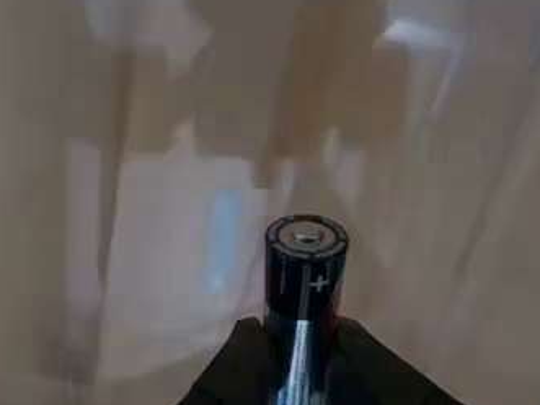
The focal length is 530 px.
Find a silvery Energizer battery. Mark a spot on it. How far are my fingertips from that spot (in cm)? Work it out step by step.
Where the fingertips would meet: at (294, 345), depth ≈ 11.0 cm
Silvery Energizer battery: at (309, 240), depth ≈ 9.0 cm
Forward = object depth - fingertip depth = 9.0 - 11.0 = -2.0 cm
Right of the fingertips ≈ 0.1 cm
Down from the fingertips ≈ -2.1 cm
Straight-line distance = √(forward² + right² + down²) = √((-2.0)² + 0.1² + (-2.1)²) = 2.9 cm
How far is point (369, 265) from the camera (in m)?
0.198
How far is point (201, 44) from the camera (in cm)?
16.5
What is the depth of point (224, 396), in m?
0.071
